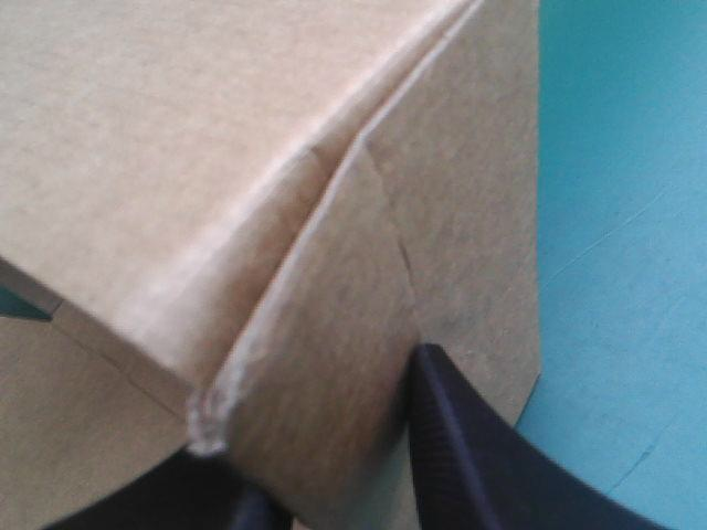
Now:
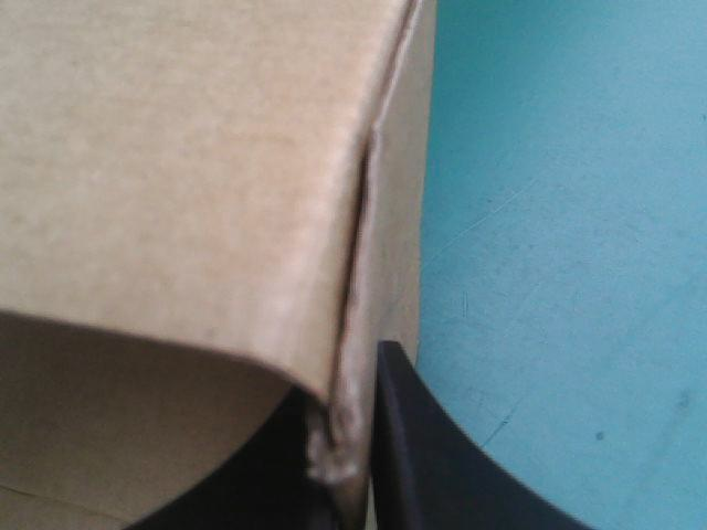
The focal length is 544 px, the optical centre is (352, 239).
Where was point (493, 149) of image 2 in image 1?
[617, 161]
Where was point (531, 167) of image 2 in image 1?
[663, 176]
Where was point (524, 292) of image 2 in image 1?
[662, 309]
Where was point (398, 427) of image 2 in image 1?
on the gripper
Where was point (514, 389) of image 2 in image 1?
[657, 416]
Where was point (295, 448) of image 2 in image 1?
on the gripper
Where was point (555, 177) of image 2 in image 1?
[691, 185]
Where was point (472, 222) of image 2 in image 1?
[597, 237]
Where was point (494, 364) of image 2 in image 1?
[631, 389]
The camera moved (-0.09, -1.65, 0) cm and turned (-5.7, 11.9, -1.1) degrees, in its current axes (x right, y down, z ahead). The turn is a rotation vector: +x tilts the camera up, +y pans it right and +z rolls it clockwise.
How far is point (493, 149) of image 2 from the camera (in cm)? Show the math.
Same point in image 1: (617, 161)
Lens distortion: small
With the camera's turn undone = (617, 161) rotated by (5.7, -11.9, 1.1) degrees = (494, 116)
Disparity in y = 116 − 149 = -33 px
Pixels from centre = 116 − 239 = -123 px
Depth = (focal length × move down − pixels from centre × move ahead) / disparity = (544 × (-1.65) − (-123) × 0) / (-33) = (-897.6 − 0) / (-33) = -897.6 / (-33) = 27.2 cm
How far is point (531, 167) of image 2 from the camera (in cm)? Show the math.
Same point in image 1: (663, 176)
Lens distortion: small
With the camera's turn undone = (663, 176) rotated by (5.7, -11.9, 1.1) degrees = (532, 133)
Disparity in y = 133 − 167 = -34 px
Pixels from centre = 133 − 239 = -106 px
Depth = (focal length × move down − pixels from centre × move ahead) / disparity = (544 × (-1.65) − (-106) × 0) / (-34) = (-897.6 − 0) / (-34) = -897.6 / (-34) = 26.4 cm
